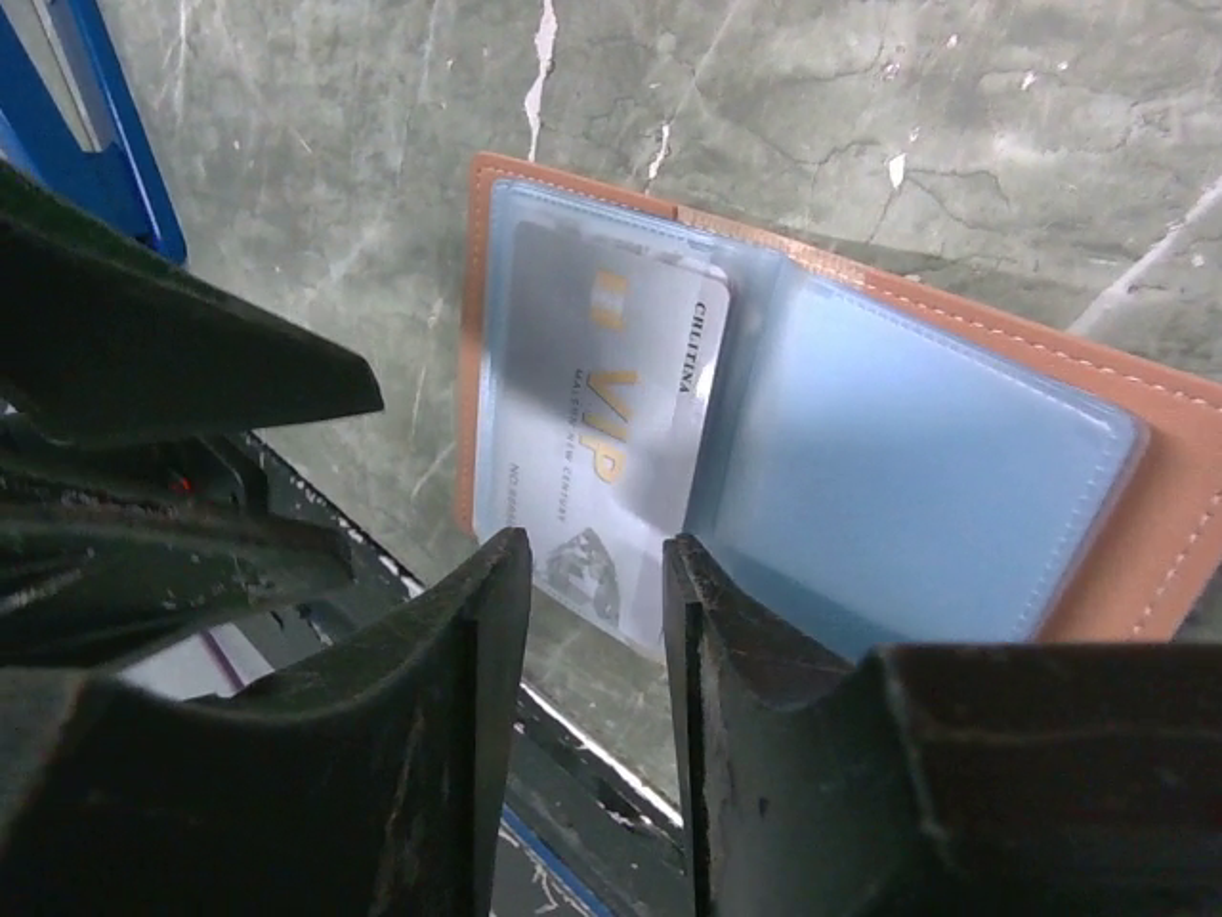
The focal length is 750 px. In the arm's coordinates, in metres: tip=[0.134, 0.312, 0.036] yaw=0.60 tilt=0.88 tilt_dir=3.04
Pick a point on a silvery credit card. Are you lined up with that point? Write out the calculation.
Silvery credit card: at (600, 371)
Going straight down, the gripper lands at: (651, 518)
Error right in the image ≈ -0.014 m
Error up in the image ≈ 0.030 m
Image right, in the arm's axes = (cos(yaw), sin(yaw)) = (cos(0.60), sin(0.60)) = (0.825, 0.565)
Image up, in the arm's axes = (-sin(yaw), cos(yaw)) = (-0.565, 0.825)
Move = error right * image right + error up * image up = -0.014 * (0.825, 0.565) + 0.030 * (-0.565, 0.825) = (-0.028, 0.017) m
Goal = tip + move = (0.134, 0.312) + (-0.028, 0.017) = (0.106, 0.329) m
Length of the move = sqrt((-0.028)^2 + 0.017^2) = 0.033 m
Lined up (within 0.02 m)? 0.033 >= 0.02, so no
